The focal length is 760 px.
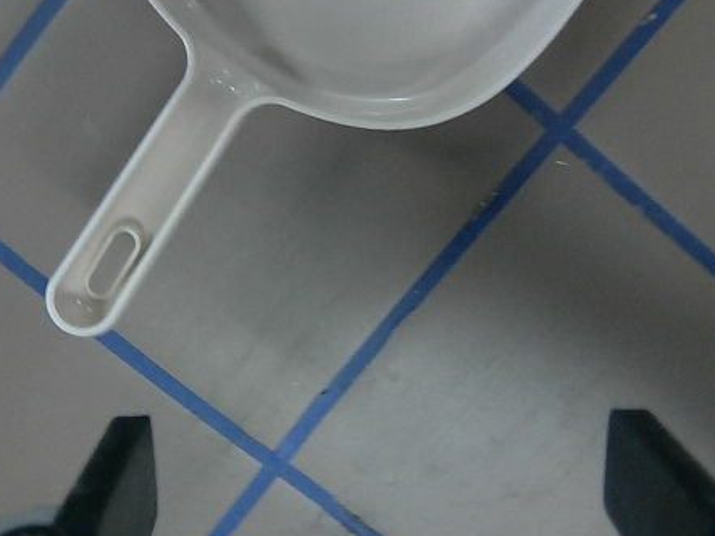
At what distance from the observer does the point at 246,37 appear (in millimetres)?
373

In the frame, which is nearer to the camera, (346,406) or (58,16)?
(58,16)

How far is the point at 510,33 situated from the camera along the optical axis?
14.76 inches

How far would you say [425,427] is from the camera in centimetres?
42.0

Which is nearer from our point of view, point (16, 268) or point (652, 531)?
point (652, 531)

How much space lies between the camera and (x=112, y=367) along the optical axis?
40.8 centimetres

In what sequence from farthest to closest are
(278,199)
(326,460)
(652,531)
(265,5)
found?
(326,460) > (278,199) > (265,5) > (652,531)

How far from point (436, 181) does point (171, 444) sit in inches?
8.03

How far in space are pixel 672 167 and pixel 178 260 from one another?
263 mm

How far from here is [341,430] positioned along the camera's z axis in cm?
41.9

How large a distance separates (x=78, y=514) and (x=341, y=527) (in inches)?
13.39

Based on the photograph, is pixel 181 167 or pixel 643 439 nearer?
pixel 643 439

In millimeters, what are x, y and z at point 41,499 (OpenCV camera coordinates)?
(-177, 130, 421)

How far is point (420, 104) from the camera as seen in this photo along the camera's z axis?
0.375 meters

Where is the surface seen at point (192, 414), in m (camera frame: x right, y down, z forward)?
(-0.090, 0.080, 0.415)

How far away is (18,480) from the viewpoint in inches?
16.47

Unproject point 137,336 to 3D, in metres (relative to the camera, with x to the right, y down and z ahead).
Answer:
(-0.119, 0.037, 0.405)

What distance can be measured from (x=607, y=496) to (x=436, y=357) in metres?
0.265

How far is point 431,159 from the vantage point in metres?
0.393

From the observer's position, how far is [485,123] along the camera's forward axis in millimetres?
390

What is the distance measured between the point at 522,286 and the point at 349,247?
0.094m

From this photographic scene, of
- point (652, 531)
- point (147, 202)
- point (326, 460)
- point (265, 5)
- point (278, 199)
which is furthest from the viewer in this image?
point (326, 460)

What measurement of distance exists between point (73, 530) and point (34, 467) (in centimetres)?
34.7
